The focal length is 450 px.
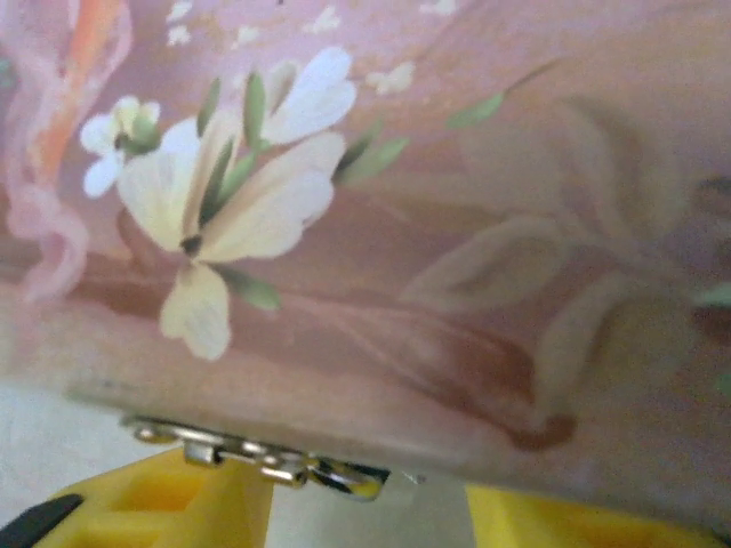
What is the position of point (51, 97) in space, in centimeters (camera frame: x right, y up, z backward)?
(-3.9, 2.3, -5.7)

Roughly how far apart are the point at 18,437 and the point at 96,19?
15.7 cm

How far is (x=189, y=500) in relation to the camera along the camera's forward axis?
0.073 metres

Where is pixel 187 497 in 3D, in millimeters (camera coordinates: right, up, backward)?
(-28, -36, -73)

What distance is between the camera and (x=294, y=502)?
11.9 centimetres

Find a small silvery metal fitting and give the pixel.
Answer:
(268, 462)

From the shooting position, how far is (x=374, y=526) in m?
0.111

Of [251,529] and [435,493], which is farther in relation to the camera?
[435,493]

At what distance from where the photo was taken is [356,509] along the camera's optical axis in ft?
0.373

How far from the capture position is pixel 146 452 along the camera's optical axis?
0.137 m

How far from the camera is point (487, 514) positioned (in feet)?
0.231

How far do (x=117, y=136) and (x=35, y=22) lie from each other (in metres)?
0.025

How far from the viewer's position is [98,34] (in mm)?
57

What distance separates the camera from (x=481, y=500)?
0.073 metres

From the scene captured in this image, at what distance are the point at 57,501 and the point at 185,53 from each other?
63 mm

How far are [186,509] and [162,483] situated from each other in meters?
0.013

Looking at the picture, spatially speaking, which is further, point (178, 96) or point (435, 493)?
point (435, 493)
